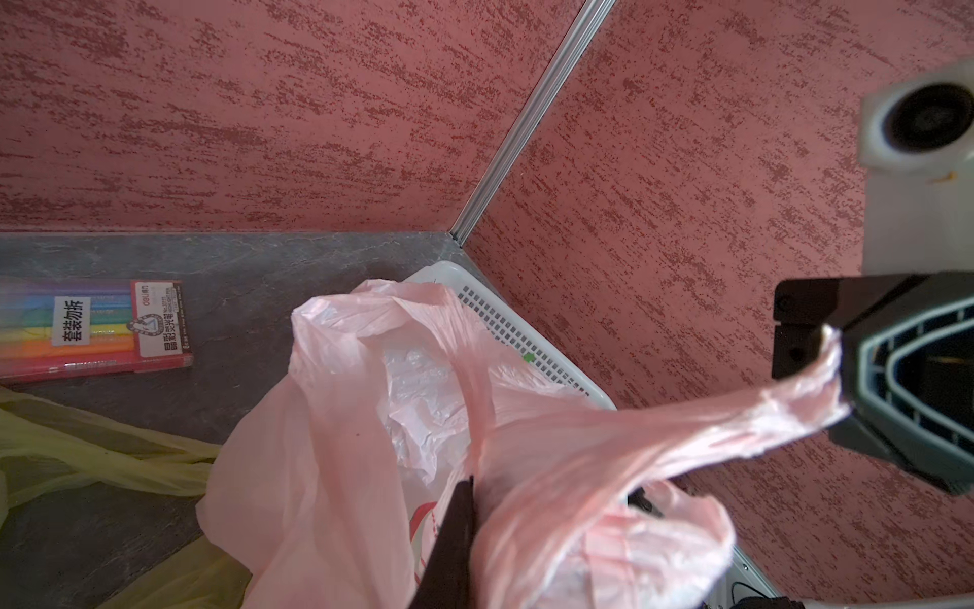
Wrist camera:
Operator: what sideways move puts the gripper in line with the white basket located at (512,331)?
Robot: Right 0.045 metres.
Operator: how far forward must the claw go to be level with the white basket located at (512,331)
Robot: 0.391 metres.
